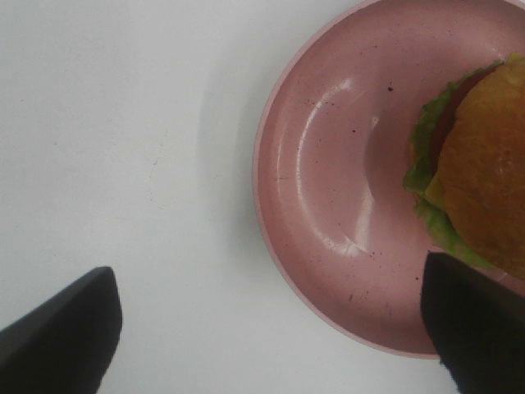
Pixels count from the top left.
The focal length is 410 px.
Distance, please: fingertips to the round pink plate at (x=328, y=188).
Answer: approximately 12 cm
